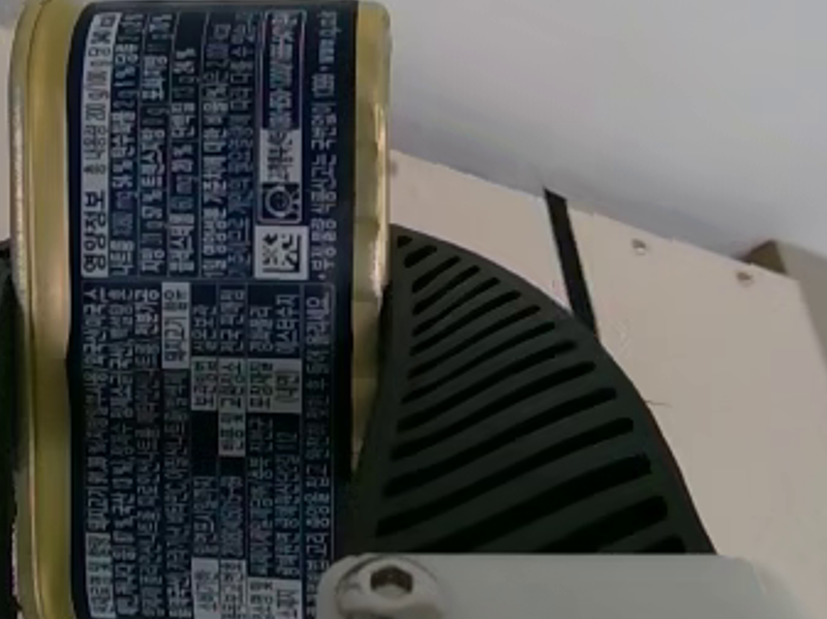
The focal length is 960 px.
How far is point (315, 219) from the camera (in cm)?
11.2
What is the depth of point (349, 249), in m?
0.112
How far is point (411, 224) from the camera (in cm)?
68.1
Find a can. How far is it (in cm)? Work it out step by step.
Location: (207, 318)
Edges: (23, 321), (379, 321)
Size in the image = 379 − 23 = 356 px
True size ≈ 4.3 cm
Distance from the camera = focal length × true size / size in the image = 960 × 4.3 / 356 = 11.6 cm
